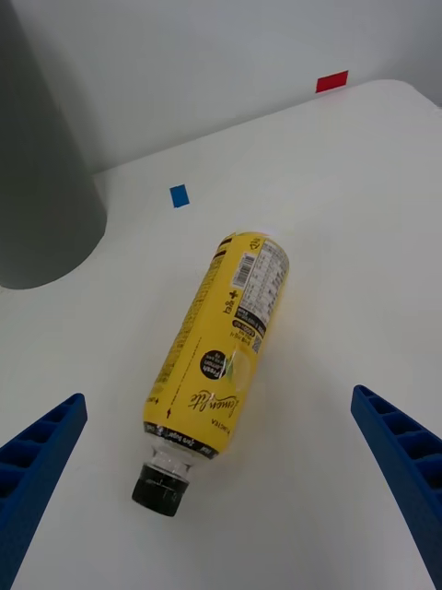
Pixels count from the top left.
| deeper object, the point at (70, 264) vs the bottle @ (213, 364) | the point at (70, 264) |
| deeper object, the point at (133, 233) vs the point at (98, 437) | the point at (133, 233) |
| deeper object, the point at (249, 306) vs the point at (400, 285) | the point at (400, 285) |
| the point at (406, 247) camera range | 330 millimeters |
